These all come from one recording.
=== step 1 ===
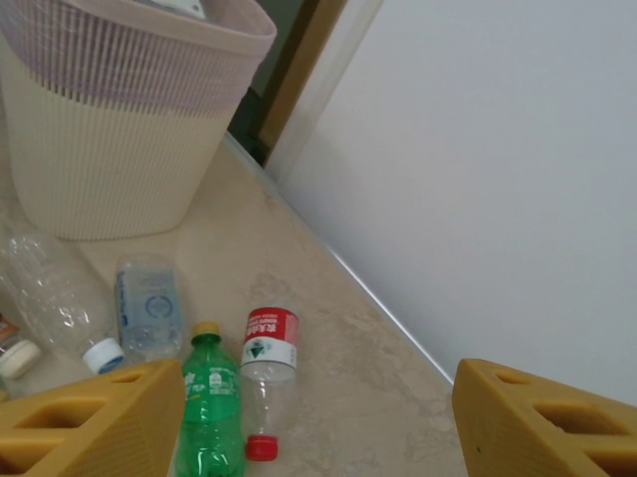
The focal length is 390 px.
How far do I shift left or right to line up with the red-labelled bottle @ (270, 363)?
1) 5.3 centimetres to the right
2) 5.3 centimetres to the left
2)

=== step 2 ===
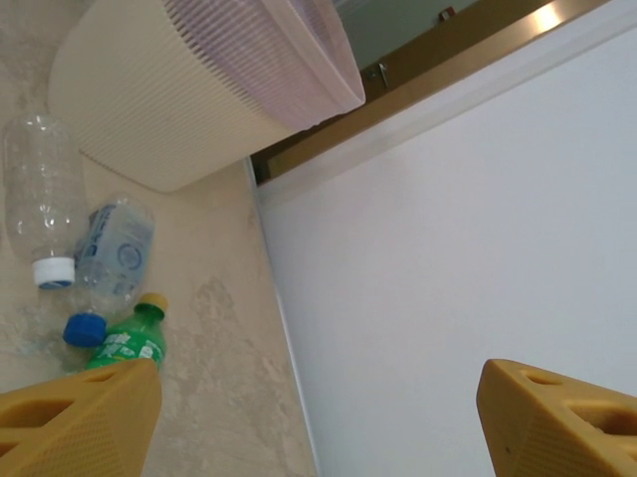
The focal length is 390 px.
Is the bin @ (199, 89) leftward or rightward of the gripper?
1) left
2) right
1)

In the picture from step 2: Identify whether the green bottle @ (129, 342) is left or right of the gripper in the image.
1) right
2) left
2)

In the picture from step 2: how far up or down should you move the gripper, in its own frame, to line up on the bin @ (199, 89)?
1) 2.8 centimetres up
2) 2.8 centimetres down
1)

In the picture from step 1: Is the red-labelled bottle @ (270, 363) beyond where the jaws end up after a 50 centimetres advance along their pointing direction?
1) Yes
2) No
2)

